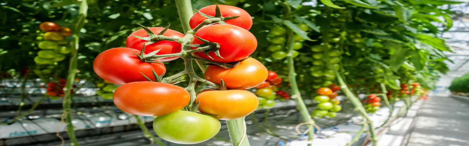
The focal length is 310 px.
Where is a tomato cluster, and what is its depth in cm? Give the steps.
Location: (51, 48)
Opposite edges: (42, 80), (58, 24)
Span in the image = √((58 − 42)² + (80 − 24)²) = 58 px
Real span ≈ 26.6 cm
Depth = focal length × real span / span in the image = 310 × 26.6 / 58 = 142.2 cm
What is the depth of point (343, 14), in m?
1.655
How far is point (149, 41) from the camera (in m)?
0.569
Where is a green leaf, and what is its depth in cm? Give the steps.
Location: (296, 29)
Opposite edges: (283, 20), (312, 41)
Span in the image = √((312 − 283)² + (41 − 20)²) = 36 px
Real span ≈ 13.1 cm
Depth = focal length × real span / span in the image = 310 × 13.1 / 36 = 112.8 cm
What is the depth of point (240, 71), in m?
0.607
